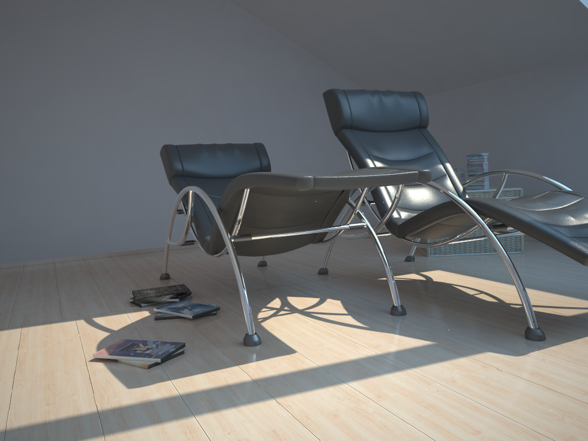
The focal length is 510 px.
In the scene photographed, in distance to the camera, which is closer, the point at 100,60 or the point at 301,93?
the point at 100,60

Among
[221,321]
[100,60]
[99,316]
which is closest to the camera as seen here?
[221,321]

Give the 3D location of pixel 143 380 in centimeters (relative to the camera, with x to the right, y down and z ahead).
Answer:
(-53, 57, 180)

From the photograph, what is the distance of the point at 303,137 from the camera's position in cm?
583

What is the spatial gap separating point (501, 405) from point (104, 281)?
118 inches

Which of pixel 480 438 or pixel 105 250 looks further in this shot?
pixel 105 250

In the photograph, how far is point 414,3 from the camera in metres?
4.19

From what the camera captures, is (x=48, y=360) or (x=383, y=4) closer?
(x=48, y=360)

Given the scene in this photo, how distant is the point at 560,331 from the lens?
2.10 m

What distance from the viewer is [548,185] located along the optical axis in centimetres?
441

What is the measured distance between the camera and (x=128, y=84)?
496 cm

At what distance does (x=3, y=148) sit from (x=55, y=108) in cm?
58

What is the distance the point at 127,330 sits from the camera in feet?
7.97

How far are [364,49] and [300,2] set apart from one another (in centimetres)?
83

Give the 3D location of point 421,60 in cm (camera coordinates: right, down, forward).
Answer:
(125, -157, 500)

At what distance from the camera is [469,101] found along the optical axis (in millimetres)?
5124

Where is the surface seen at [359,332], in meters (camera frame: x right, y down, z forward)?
(0.29, 0.49, 2.22)

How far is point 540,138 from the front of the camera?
4.44 m

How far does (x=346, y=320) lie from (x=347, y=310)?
16cm

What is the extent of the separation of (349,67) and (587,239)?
4.15 metres

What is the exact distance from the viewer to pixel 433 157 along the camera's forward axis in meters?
3.35

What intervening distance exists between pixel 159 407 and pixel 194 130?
4.04m

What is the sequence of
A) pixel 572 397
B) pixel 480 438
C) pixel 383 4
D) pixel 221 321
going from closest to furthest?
pixel 480 438, pixel 572 397, pixel 221 321, pixel 383 4
